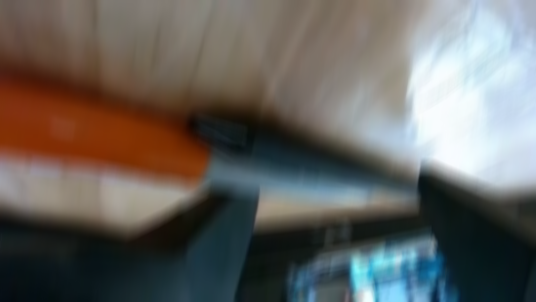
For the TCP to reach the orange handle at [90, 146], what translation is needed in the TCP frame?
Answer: Left: 2.2 in, up: 1.1 in, back: 1.4 in.
